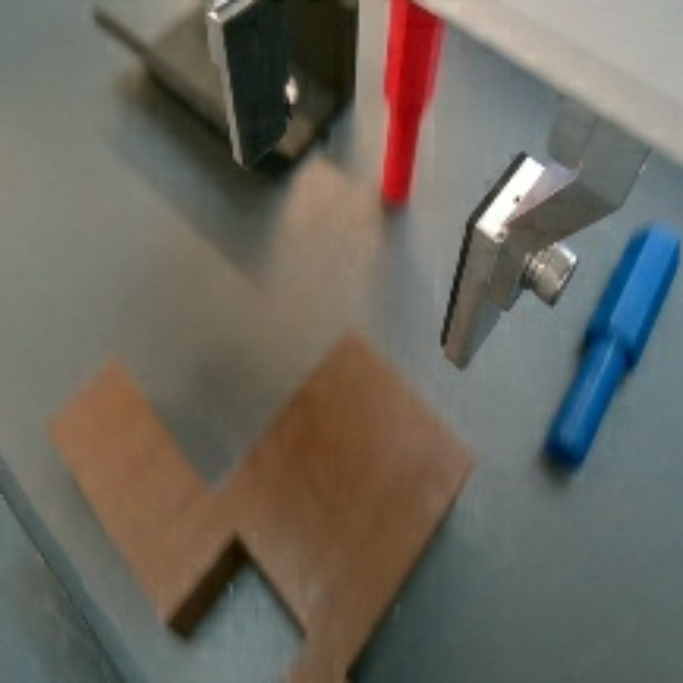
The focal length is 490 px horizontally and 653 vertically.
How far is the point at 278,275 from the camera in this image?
0.240 meters

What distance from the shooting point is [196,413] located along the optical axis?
21.0 centimetres

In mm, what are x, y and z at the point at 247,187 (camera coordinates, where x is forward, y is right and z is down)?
(262, -51, -63)

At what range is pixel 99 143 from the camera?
0.899 ft

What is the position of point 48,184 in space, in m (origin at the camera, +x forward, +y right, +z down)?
(0.261, -0.160, -0.065)

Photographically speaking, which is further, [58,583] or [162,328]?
[162,328]

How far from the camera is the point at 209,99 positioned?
234mm

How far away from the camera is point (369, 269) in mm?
242

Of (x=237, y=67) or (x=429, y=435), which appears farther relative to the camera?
(x=429, y=435)

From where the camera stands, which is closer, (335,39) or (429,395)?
(429,395)

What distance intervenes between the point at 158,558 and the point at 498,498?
12.9cm

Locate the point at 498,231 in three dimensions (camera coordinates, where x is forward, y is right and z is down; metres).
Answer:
(0.112, 0.036, -0.019)

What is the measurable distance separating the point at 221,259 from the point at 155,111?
98 millimetres

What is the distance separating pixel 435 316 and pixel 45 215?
0.676ft

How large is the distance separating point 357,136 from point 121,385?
0.167m

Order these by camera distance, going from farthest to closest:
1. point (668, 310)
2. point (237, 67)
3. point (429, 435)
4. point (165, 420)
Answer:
1. point (668, 310)
2. point (165, 420)
3. point (429, 435)
4. point (237, 67)

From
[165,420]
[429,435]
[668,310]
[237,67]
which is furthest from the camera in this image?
[668,310]

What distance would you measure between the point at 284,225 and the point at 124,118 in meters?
0.116

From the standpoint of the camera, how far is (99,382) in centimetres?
18.1

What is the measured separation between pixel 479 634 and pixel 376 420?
69mm

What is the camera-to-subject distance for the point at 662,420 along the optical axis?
21.4 centimetres

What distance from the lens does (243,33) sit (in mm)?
150

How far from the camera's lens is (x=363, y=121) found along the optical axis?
28.4cm
